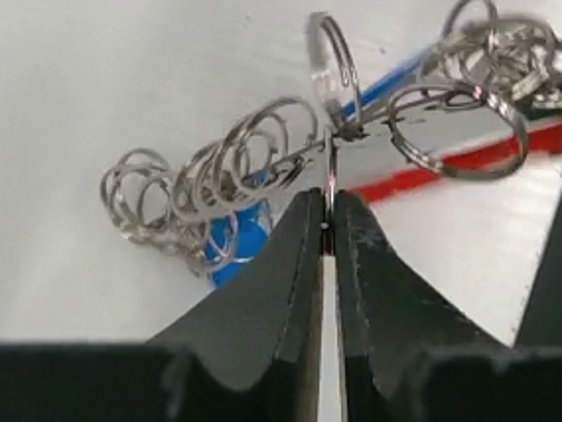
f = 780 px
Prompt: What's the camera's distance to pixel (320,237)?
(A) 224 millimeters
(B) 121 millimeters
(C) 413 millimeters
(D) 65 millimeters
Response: (B)

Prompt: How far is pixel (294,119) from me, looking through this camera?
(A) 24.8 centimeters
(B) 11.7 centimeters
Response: (A)

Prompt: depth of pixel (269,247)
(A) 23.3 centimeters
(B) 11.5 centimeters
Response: (B)

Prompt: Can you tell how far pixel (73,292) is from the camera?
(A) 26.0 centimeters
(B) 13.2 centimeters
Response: (A)

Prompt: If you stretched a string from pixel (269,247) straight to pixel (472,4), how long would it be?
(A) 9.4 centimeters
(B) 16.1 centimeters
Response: (B)

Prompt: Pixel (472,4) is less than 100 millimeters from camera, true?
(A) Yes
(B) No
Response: (B)

